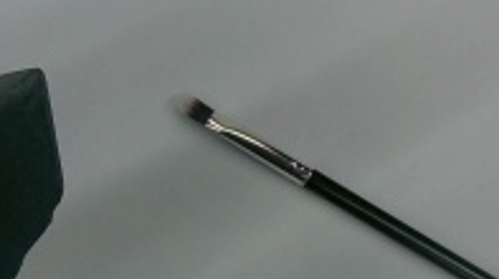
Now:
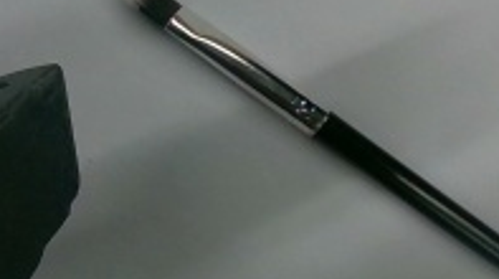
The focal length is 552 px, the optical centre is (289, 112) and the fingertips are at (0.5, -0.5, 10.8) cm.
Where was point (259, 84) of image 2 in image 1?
[266, 155]
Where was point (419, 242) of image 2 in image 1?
[379, 255]
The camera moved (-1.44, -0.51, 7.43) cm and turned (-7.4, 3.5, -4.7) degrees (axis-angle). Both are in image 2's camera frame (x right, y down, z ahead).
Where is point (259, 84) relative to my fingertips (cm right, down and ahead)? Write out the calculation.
Same point in image 1: (266, 155)
Lens distortion: small
With the camera's turn undone = (266, 155) rotated by (7.4, -3.5, 4.7) degrees = (232, 80)
Parallax in x = 232 − 259 = -27 px
Pixels from centre = 232 − 289 = -57 px
Depth = (focal length × move right − pixels from centre × move ahead) / parallax = (552 × (-1.44) − (-57) × 7.43) / (-27) = (-794.88 − (-423.51)) / (-27) = -371.37 / (-27) = 13.8 cm
Right of the camera = (x − centre x) × depth / focal length = (259 − 289) × 13.8 / 552 = -0.8 cm
Down from the camera = (y − centre y) × depth / focal length = (84 − 112) × 13.8 / 552 = -0.7 cm
Offset = (right, down, depth) − fingertips = (-0.8, -0.7, 13.8) − (0.5, -0.5, 10.8) = (-1.3, -0.2, 3.0) cm
Between the fingers? no
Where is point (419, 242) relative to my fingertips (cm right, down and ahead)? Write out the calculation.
Same point in image 1: (379, 255)
Lens distortion: small
With the camera's turn undone = (379, 255) rotated by (7.4, -3.5, 4.7) degrees = (334, 186)
Parallax in x = 334 − 419 = -85 px
Pixels from centre = 334 − 289 = 45 px
Depth = (focal length × move right − pixels from centre × move ahead) / parallax = (552 × (-1.44) − 45 × 7.43) / (-85) = (-794.88 − 334.35) / (-85) = -1129.23 / (-85) = 13.3 cm
Right of the camera = (x − centre x) × depth / focal length = (419 − 289) × 13.3 / 552 = 3.1 cm
Down from the camera = (y − centre y) × depth / focal length = (242 − 112) × 13.3 / 552 = 3.1 cm
Offset = (right, down, depth) − fingertips = (3.1, 3.1, 13.3) − (0.5, -0.5, 10.8) = (2.6, 3.6, 2.5) cm
Between the fingers? no
